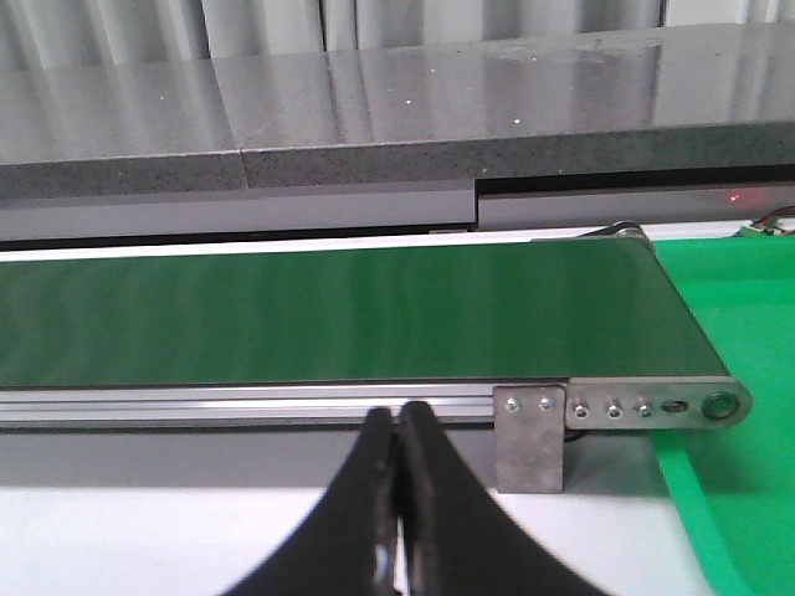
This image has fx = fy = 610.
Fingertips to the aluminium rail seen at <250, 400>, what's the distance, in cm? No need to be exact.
~22 centimeters
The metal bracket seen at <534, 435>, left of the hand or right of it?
right
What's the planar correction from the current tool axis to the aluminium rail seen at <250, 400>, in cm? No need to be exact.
8 centimeters left, 10 centimeters down
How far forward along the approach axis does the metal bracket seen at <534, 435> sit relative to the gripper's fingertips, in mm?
~162 millimeters
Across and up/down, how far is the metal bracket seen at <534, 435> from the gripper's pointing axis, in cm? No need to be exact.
7 centimeters right, 11 centimeters down
